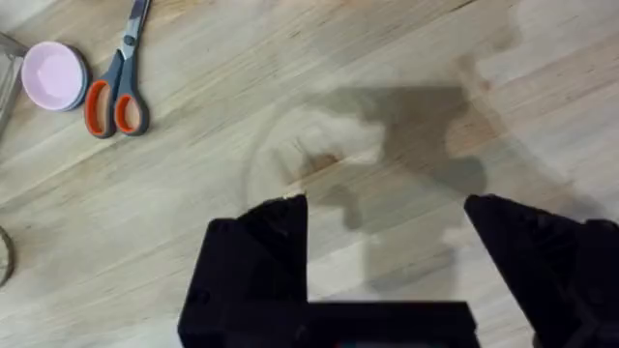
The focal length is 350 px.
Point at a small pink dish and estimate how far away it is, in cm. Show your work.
Location: (55, 74)
Opposite edges: (21, 65), (87, 87)
Apparent size = √((87 − 21)² + (87 − 65)²) = 70 px
True size ≈ 8.6 cm
Depth = focal length × true size ÷ apparent size = 350 × 8.6 ÷ 70 = 43.0 cm
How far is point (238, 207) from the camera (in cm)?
41.6
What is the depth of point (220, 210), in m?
0.42
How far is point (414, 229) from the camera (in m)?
0.39
